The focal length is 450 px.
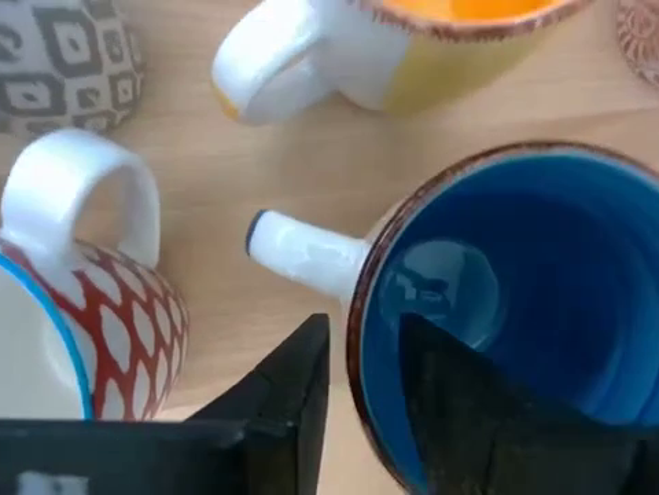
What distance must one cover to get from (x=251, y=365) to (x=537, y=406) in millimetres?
153

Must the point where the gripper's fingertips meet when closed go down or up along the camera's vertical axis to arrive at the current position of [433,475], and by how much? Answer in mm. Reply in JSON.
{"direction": "down", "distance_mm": 22}

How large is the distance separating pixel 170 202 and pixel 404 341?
0.463 feet

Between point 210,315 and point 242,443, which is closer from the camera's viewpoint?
point 242,443

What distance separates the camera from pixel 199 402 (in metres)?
0.198

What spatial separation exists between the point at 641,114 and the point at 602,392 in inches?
5.57

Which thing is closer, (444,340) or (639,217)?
(444,340)

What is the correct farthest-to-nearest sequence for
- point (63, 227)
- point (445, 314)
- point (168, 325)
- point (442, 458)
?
point (445, 314) > point (168, 325) > point (63, 227) > point (442, 458)

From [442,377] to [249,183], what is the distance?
0.146 m

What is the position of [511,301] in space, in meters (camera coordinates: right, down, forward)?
(0.072, 0.022, 0.177)

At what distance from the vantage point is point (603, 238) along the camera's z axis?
0.127 meters

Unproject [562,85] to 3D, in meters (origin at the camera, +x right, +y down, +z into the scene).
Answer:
(0.106, -0.074, 0.204)

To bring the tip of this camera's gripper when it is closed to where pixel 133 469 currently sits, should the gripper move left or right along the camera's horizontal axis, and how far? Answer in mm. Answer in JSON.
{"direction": "left", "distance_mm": 24}

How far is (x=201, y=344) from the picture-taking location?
0.199 m

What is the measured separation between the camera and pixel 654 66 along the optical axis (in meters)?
0.191

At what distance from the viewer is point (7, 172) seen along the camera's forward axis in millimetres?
200

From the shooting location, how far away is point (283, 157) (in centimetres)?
20.1

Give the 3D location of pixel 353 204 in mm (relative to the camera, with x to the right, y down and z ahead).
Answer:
(11, -19, 202)

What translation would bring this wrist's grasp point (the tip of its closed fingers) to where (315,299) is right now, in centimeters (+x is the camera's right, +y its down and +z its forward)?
(-1.5, 0.3, 9.1)

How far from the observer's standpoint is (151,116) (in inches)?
7.81

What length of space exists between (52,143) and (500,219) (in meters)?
0.132

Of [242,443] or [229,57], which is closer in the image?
[242,443]

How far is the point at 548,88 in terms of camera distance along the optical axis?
0.204 metres

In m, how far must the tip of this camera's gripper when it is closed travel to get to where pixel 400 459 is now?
0.030

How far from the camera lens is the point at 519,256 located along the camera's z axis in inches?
6.41

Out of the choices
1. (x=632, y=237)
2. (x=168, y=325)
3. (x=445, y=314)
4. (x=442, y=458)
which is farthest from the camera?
(x=445, y=314)

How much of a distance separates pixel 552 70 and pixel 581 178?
120 millimetres
